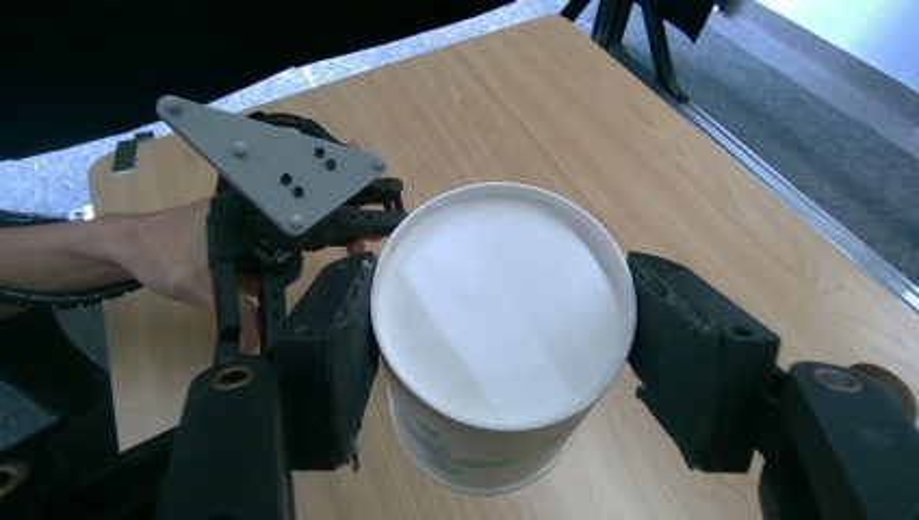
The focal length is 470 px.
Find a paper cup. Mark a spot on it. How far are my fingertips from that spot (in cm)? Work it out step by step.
Where the fingertips would meet: at (495, 295), depth ≈ 11.2 cm
Paper cup: at (501, 297), depth ≈ 9.4 cm
Ahead = object depth − fingertip depth = 9.4 − 11.2 = -1.8 cm
Right of the fingertips ≈ 0.0 cm
Down from the fingertips ≈ -0.1 cm
Straight-line distance = √(ahead² + right² + down²) = √((-1.8)² + 0.0² + (-0.1)²) = 1.8 cm
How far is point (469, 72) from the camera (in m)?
0.564
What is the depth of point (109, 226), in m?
0.276
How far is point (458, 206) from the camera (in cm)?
10.7
